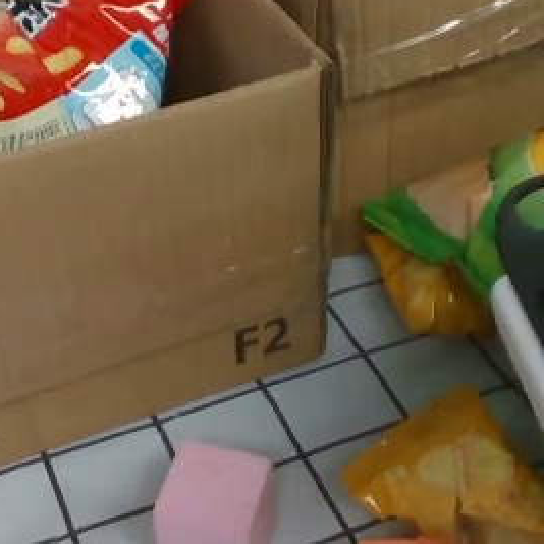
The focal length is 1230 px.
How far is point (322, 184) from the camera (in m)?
0.482
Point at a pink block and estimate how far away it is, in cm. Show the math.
Pixel: (214, 510)
Edges: (155, 505), (273, 528)
Size in the image = sqrt((273 - 155)^2 + (528 - 505)^2) = 120 px
Real size: about 4.5 cm
Distance = focal length * real size / size in the image = 1230 * 4.5 / 120 = 46.1 cm
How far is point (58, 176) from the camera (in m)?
0.431
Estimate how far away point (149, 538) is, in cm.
47.3
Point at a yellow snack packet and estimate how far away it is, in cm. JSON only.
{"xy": [445, 463], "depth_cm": 45.5}
